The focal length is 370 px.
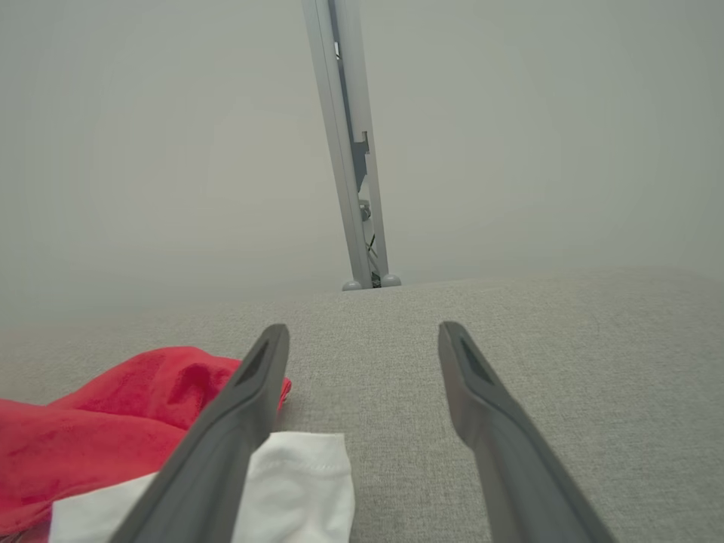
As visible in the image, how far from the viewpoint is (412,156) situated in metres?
0.637

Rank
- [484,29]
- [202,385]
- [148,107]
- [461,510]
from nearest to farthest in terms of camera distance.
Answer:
[461,510], [202,385], [484,29], [148,107]

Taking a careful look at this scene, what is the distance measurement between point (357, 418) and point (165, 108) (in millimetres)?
605

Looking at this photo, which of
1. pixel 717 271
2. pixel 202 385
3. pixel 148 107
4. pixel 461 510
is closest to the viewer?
pixel 461 510

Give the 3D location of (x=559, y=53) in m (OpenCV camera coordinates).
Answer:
(0.288, -0.318, 0.562)

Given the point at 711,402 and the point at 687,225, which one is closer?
the point at 711,402

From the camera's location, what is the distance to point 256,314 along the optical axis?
39.8 cm

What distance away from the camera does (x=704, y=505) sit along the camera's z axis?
0.530 feet

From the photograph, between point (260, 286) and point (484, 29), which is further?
point (260, 286)

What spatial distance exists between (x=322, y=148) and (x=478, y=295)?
1.269 ft

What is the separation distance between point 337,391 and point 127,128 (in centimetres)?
61.1

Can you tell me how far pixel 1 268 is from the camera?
73.6cm

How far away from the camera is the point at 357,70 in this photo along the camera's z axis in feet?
1.933

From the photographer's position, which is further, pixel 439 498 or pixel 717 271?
pixel 717 271

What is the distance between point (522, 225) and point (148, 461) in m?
0.657

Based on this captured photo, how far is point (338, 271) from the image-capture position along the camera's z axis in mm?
725

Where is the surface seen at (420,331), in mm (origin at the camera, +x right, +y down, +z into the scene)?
(50, 52, 321)

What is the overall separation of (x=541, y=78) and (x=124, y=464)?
0.677 meters

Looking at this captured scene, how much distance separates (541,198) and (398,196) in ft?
0.806

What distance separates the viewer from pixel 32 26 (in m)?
0.564

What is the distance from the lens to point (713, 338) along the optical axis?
271 millimetres

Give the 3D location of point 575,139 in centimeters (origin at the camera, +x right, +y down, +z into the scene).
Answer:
(34.0, -21.0, 60.9)

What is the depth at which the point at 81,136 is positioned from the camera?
2.067ft
